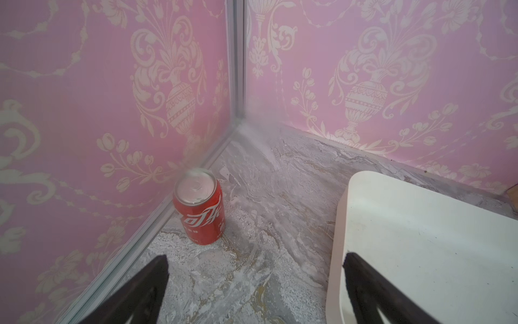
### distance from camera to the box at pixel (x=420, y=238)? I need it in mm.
Roughly 325 millimetres.

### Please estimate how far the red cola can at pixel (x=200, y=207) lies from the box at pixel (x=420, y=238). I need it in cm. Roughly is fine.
They're about 38 centimetres apart.

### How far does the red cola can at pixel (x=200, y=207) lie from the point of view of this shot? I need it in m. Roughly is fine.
0.22 metres.

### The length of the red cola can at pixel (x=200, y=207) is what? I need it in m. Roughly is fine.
around 0.11 metres

